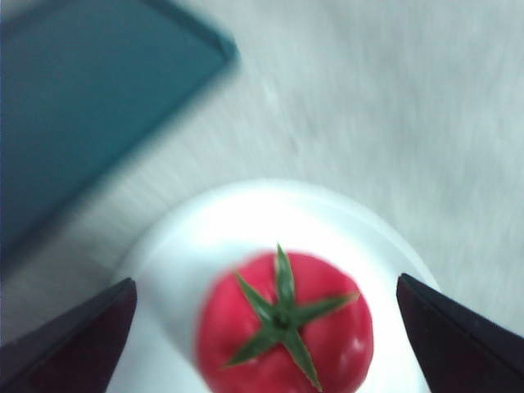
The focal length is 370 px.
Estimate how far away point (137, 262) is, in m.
0.200
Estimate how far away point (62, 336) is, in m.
0.086
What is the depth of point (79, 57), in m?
0.282
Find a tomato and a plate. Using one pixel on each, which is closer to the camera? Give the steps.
Tomato: at (337, 339), depth ≈ 14.9 cm
Plate: at (235, 221), depth ≈ 23.2 cm
Compare the depths: 14.9 < 23.2
Closer: tomato
